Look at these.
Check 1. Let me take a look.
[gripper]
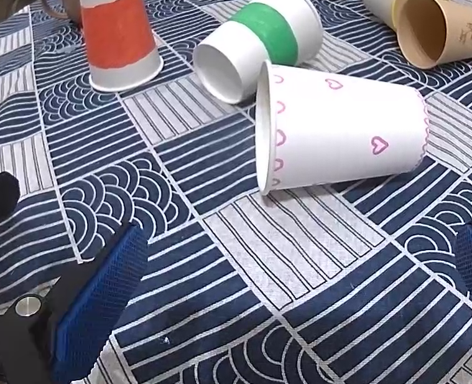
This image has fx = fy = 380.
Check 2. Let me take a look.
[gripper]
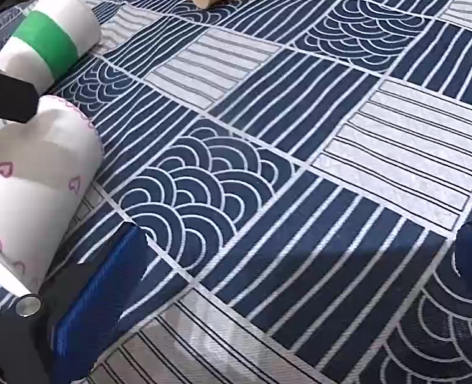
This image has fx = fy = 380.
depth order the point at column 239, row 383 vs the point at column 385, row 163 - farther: The point at column 385, row 163
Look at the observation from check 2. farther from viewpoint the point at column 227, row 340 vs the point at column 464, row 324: The point at column 227, row 340
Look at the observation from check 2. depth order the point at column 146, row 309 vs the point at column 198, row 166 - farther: The point at column 198, row 166
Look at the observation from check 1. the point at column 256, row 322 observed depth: 6.8 inches
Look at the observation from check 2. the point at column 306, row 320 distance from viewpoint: 5.2 inches
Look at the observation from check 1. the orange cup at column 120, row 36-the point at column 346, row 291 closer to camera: The point at column 346, row 291
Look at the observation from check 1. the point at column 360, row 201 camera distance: 8.5 inches
